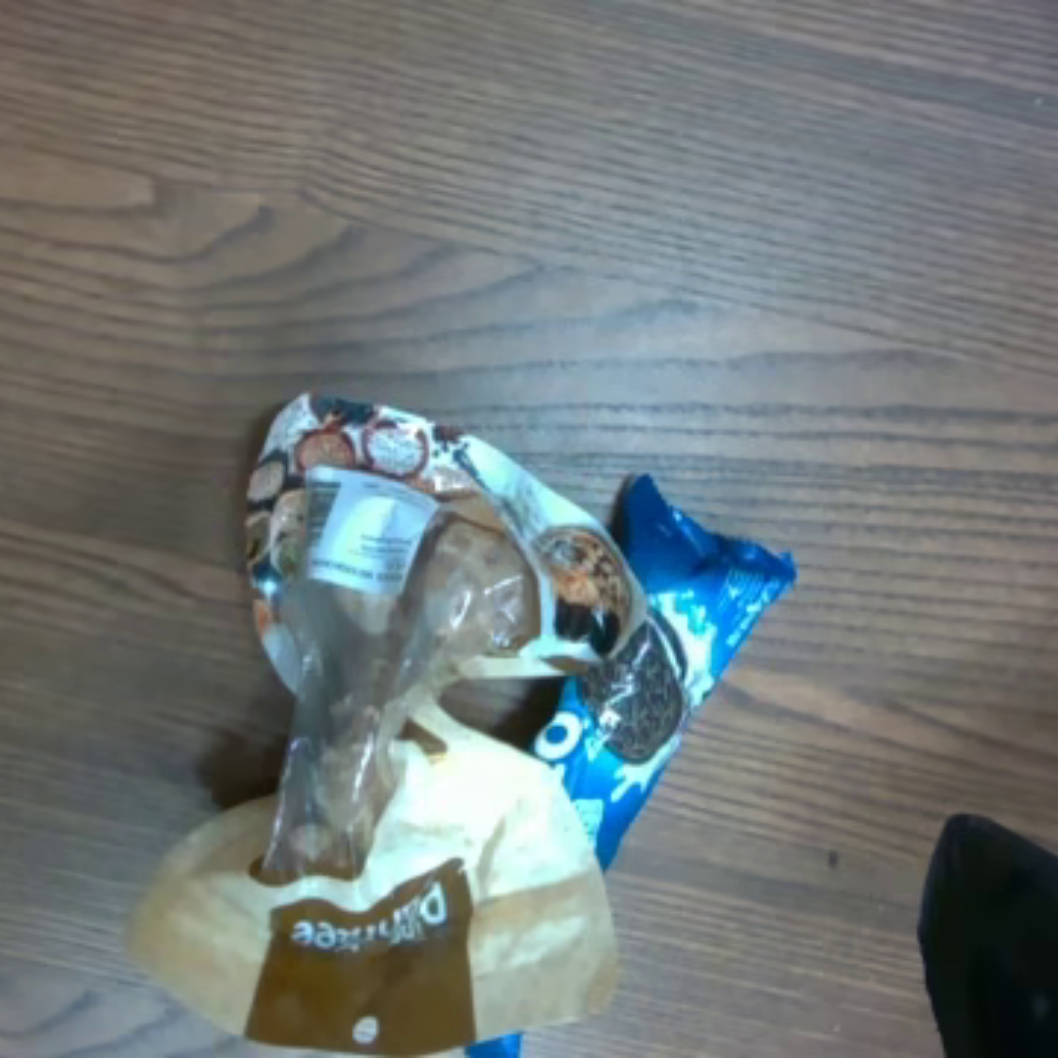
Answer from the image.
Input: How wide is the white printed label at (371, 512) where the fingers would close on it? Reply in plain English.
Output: The physical width of the white printed label at (371, 512) comes out to 1.3 inches.
